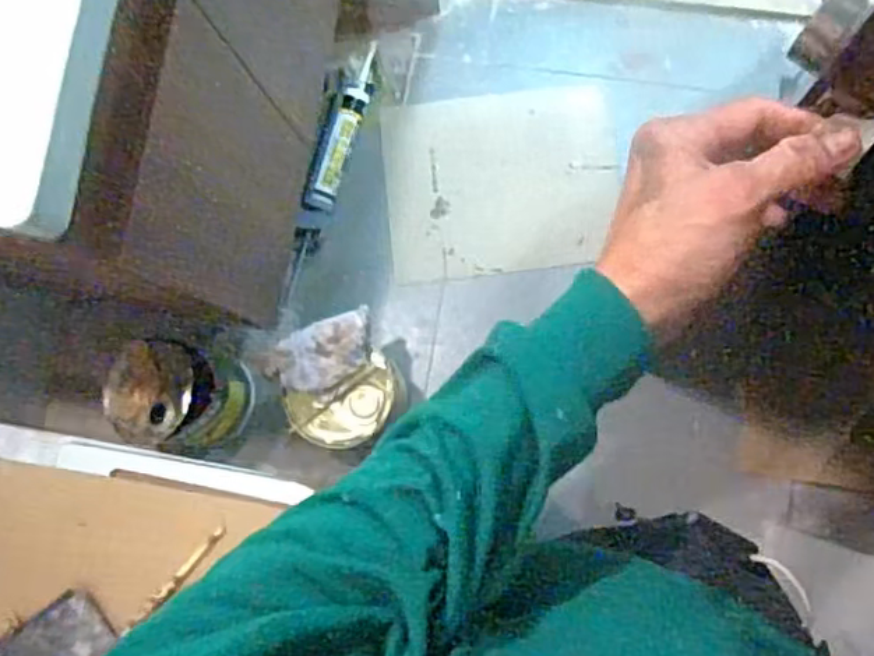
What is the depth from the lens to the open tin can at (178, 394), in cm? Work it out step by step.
Edge pixels: (101, 395), (255, 395)
True size parallel to the image plane ~ 24.3 cm
Size in the image = 255 - 101 = 154 px
Focal length ~ 840 px
Distance = focal length * true size / size in the image = 840 * 24.3 / 154 = 132.5 cm
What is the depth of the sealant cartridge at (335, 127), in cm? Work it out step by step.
Edge pixels: (369, 43), (312, 211)
True size parallel to the image plane ~ 30.7 cm
Size in the image = sqrt((369 - 312)**2 + (211 - 43)**2) = 177 px
Distance = focal length * true size / size in the image = 840 * 30.7 / 177 = 145.7 cm
